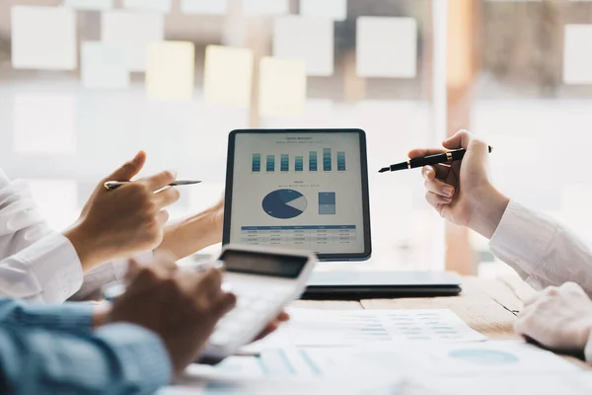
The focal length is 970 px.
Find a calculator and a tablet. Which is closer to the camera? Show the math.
Calculator: pixel (256, 292), depth ≈ 94.8 cm
Tablet: pixel (299, 191), depth ≈ 121.4 cm
Compare the depths: 94.8 < 121.4
Answer: calculator
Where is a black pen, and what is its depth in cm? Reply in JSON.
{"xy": [428, 160], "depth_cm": 124.2}
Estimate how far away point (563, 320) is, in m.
1.004
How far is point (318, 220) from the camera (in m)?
1.206
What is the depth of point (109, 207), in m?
1.158
